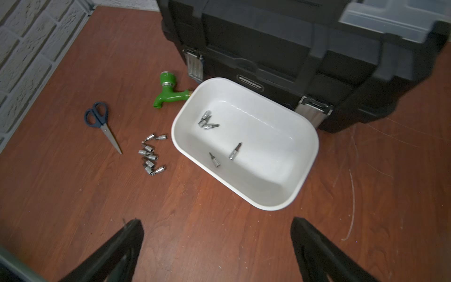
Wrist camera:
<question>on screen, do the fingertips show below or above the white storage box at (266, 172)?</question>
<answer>Below.</answer>
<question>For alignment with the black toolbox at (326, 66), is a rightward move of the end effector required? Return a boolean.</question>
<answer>True</answer>
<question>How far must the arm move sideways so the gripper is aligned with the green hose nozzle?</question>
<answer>122 mm to the left.</answer>
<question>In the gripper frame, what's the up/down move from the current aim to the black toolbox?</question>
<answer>75 mm up.</answer>
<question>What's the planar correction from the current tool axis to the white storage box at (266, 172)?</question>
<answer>94 mm to the right, 109 mm down.</answer>
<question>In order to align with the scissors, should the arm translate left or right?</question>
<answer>Left.</answer>
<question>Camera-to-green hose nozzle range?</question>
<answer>378 mm.</answer>
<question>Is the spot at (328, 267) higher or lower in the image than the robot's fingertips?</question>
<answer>Lower.</answer>
